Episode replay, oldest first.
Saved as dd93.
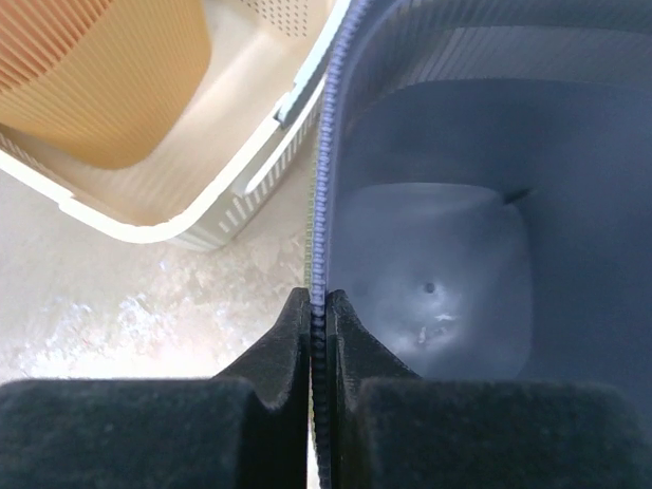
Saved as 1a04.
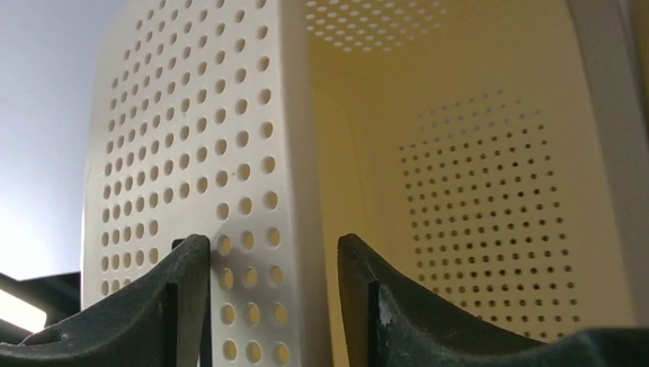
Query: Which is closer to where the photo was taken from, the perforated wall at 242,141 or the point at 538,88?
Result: Of the perforated wall at 242,141 and the point at 538,88, nearest the camera position is the perforated wall at 242,141.
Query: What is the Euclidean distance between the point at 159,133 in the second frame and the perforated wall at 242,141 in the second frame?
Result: The real-world distance between the point at 159,133 in the second frame and the perforated wall at 242,141 in the second frame is approximately 4.2 cm.
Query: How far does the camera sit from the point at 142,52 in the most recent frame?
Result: The camera sees the point at 142,52 in the most recent frame at a depth of 18.6 cm.
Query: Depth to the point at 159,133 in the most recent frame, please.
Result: The distance from the camera to the point at 159,133 in the most recent frame is 16.9 cm.
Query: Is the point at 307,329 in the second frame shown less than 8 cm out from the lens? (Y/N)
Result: N
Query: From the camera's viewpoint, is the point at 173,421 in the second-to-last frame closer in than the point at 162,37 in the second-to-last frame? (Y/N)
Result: Y
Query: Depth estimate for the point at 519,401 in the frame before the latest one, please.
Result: The range from the camera to the point at 519,401 in the frame before the latest one is 3.4 cm.
